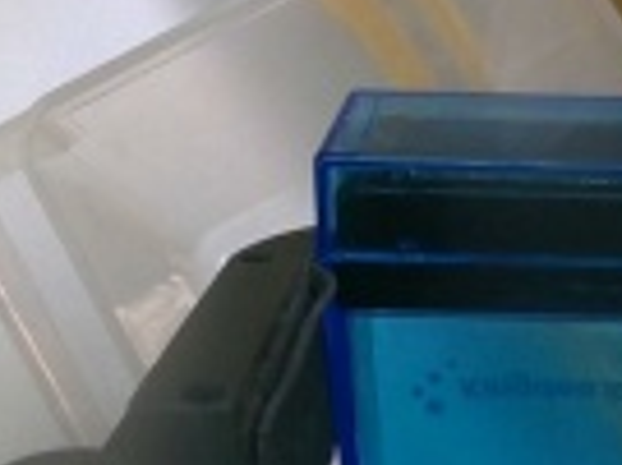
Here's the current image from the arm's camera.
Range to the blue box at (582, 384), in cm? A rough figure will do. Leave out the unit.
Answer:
8
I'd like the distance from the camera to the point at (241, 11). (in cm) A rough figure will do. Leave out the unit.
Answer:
13
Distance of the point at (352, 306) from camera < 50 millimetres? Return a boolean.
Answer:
False
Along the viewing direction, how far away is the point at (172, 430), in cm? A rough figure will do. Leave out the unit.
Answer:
7
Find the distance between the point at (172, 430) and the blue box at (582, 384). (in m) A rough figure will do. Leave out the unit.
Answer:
0.03
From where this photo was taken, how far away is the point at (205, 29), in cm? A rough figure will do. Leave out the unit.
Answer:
13
